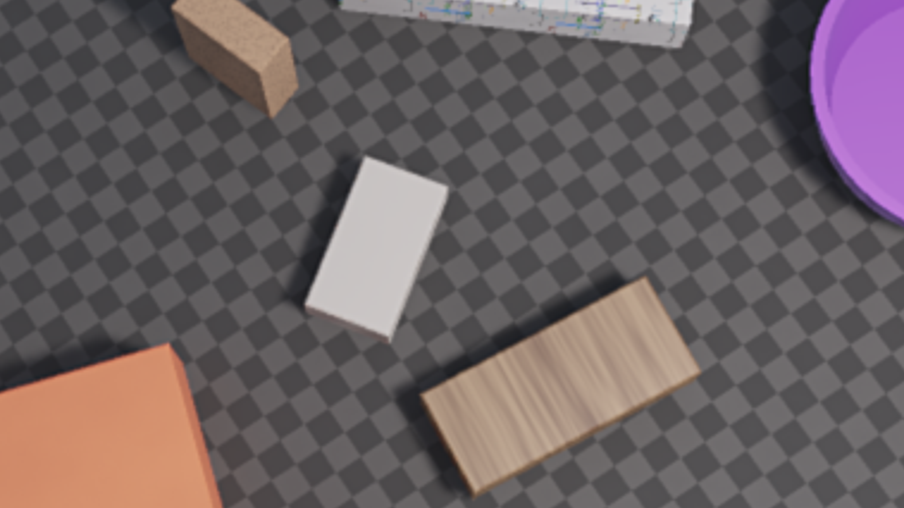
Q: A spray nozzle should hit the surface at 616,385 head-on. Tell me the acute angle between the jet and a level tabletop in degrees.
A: 90
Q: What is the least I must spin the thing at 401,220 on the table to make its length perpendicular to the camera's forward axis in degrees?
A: 69
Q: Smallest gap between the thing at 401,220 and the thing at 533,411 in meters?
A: 0.026
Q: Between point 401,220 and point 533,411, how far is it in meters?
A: 0.090
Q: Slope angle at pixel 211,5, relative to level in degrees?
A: 0
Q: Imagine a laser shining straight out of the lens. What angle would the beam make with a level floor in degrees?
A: 77
